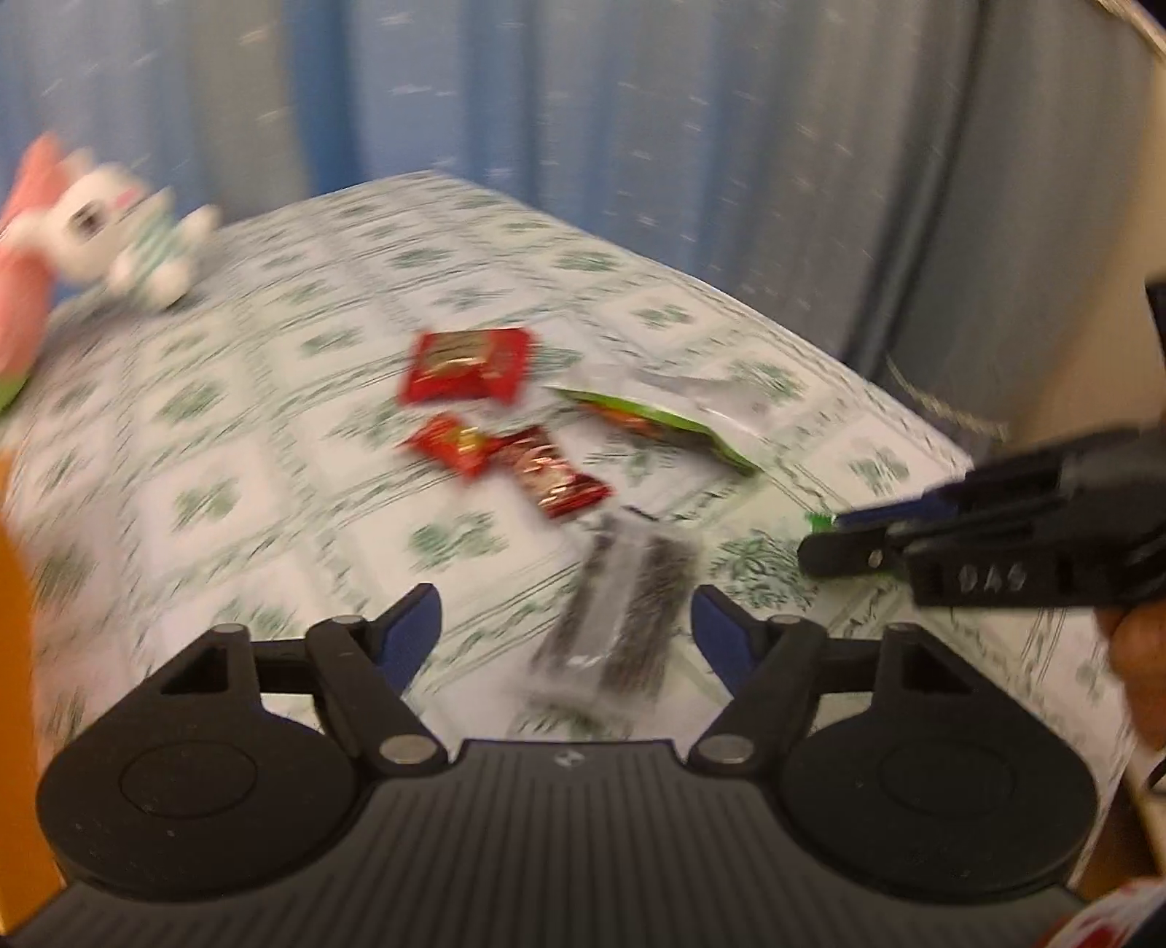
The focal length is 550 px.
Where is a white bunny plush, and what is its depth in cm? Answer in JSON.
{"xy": [127, 238], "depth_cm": 30.6}
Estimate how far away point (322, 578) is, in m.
0.20
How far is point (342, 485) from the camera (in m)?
0.24
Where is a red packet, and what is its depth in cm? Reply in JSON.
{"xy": [471, 363], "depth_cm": 27.0}
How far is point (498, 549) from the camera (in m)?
0.22
